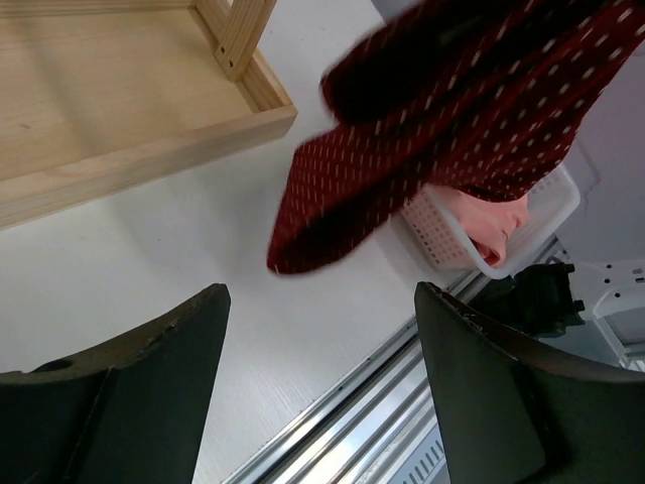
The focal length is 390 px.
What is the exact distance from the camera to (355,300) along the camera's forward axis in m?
0.50

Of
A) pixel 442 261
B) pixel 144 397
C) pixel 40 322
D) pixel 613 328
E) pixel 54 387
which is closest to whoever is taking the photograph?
pixel 54 387

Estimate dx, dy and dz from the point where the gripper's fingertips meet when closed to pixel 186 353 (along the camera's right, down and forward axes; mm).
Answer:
(-35, 12, -45)

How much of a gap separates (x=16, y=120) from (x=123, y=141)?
9.4 cm

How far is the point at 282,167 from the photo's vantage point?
52.2 cm

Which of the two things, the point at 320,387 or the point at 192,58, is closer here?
the point at 320,387

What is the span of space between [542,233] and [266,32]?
522mm

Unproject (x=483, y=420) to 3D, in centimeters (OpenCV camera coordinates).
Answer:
(3.6, 4.0, 8.6)

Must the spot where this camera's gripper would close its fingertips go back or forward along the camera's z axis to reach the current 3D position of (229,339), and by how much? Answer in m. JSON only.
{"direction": "forward", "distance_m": 0.258}

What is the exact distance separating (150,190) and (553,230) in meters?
0.57

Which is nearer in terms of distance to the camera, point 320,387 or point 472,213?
point 320,387

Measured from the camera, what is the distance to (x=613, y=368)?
69 millimetres

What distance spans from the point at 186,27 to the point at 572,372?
23.67 inches

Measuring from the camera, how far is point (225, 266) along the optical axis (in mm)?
434

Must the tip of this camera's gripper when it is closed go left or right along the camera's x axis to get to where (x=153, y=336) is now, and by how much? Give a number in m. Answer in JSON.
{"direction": "left", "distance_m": 0.038}

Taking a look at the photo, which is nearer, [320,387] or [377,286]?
[320,387]

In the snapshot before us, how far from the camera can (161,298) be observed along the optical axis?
0.39 m

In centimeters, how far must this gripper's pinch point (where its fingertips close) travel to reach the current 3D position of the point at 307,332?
31.7

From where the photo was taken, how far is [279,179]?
0.51m

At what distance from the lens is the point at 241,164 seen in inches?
19.42

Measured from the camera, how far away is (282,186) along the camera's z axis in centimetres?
51.1

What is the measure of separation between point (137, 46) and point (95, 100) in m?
0.10

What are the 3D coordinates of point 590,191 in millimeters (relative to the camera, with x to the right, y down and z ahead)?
(487, -93, 704)

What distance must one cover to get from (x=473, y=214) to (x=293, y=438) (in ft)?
1.12

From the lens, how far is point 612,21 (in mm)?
176

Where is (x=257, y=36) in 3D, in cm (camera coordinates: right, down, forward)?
(-8.0, -24.7, 46.9)

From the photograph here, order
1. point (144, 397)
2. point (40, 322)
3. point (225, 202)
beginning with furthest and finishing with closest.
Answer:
point (225, 202) → point (40, 322) → point (144, 397)
